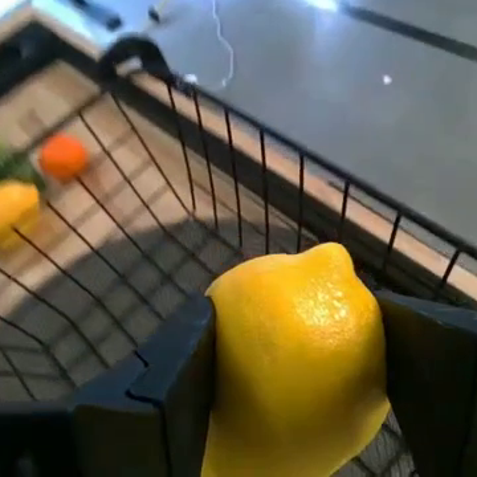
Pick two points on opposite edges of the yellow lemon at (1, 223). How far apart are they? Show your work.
Physical size: about 6.1 cm
Edge pixels: (1, 182), (1, 249)
Apparent size = 249 - 182 = 67 px
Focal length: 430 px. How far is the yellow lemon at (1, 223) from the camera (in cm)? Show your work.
Distance = focal length * physical size / apparent size = 430 * 6.1 / 67 = 39.1 cm
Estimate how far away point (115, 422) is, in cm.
4.6
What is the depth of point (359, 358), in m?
0.089
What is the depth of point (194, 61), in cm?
191.6
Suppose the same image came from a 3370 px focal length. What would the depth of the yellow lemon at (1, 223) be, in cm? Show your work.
Distance = focal length * physical size / apparent size = 3370 * 6.1 / 67 = 306.8 cm
